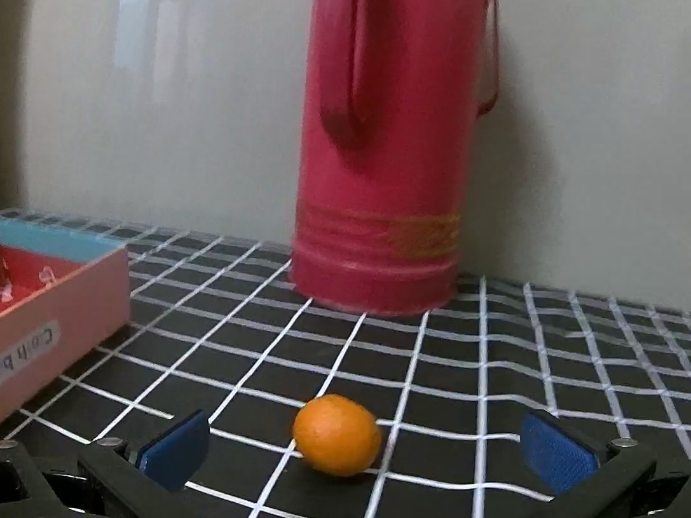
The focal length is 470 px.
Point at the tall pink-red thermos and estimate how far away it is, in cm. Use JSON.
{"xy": [393, 114], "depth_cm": 31.5}
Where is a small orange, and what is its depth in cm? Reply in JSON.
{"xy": [337, 435], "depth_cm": 19.5}
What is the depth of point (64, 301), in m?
0.242
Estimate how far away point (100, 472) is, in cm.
7.2
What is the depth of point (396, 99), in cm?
31.1
